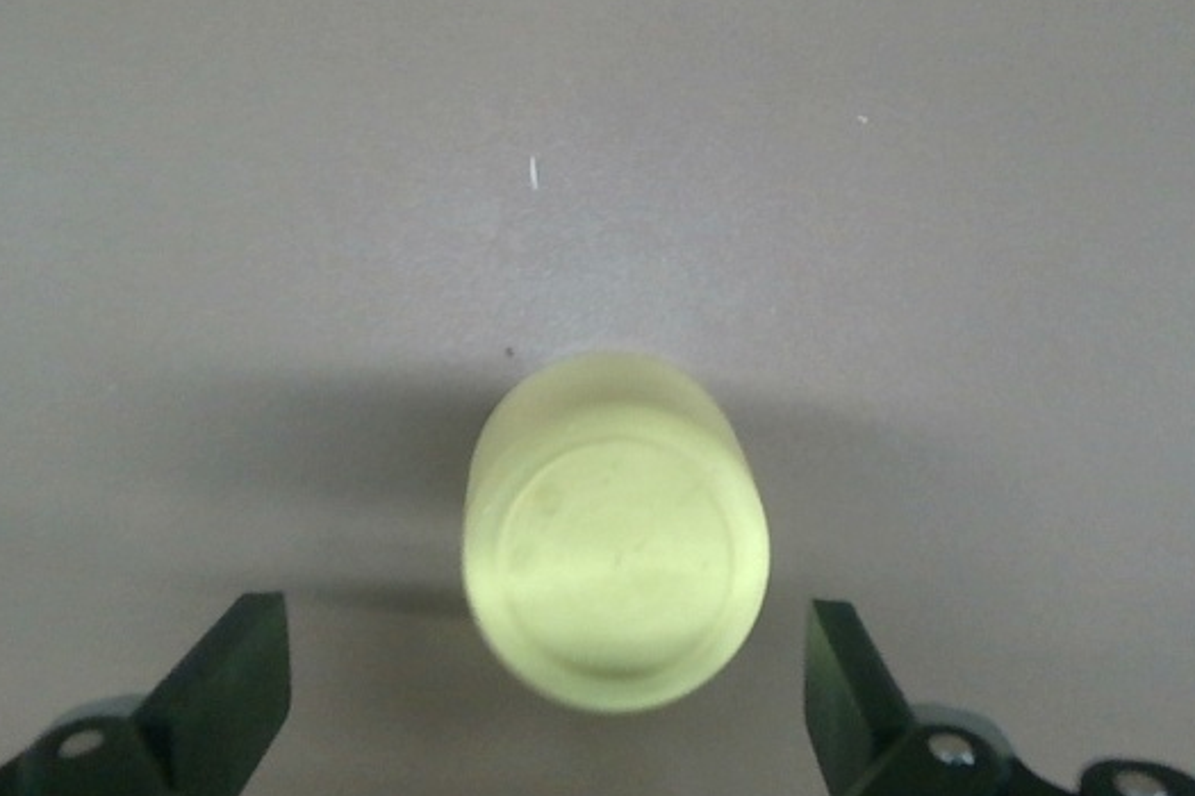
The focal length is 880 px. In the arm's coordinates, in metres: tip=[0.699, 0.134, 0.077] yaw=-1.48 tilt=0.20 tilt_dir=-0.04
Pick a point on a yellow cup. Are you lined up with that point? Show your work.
Yellow cup: pixel (613, 533)
Where the gripper would land: (555, 621)
Error right in the image ≈ 0.011 m
Error up in the image ≈ 0.018 m
Image right, in the arm's axes = (cos(yaw), sin(yaw)) = (cos(-1.48), sin(-1.48)) = (0.091, -0.996)
Image up, in the arm's axes = (-sin(yaw), cos(yaw)) = (0.996, 0.091)
Move = error right × image right + error up × image up = 0.011 × (0.091, -0.996) + 0.018 × (0.996, 0.091) = (0.019, -0.009) m
Target = tip + move = (0.699, 0.134) + (0.019, -0.009) = (0.718, 0.125) m
Distance to move = √(0.019² + (-0.009)²) = 0.021 m
Lined up (within 0.02 m)? 0.021 ≥ 0.02, so no
